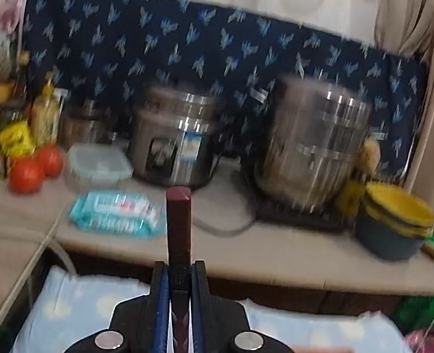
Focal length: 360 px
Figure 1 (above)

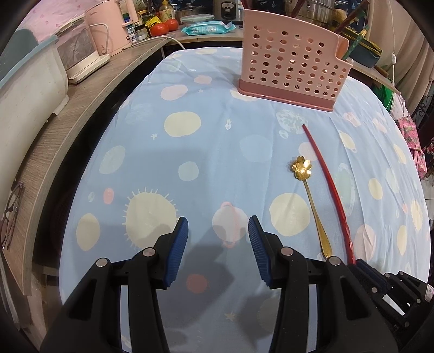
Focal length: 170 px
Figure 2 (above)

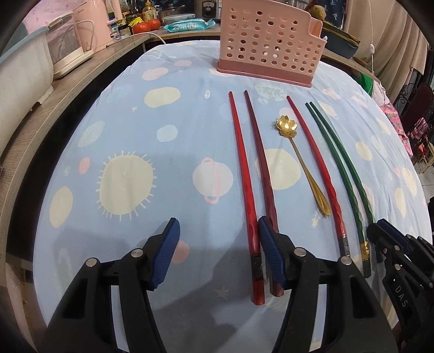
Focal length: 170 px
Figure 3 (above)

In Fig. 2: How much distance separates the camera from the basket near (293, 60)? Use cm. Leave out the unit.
18.2

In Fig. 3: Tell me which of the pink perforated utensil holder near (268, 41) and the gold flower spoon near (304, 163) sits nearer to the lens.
gold flower spoon

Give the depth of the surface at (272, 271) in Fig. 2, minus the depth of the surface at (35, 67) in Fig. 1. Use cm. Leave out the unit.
-100.9

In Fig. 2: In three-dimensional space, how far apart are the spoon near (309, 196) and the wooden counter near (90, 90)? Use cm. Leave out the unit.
44.8

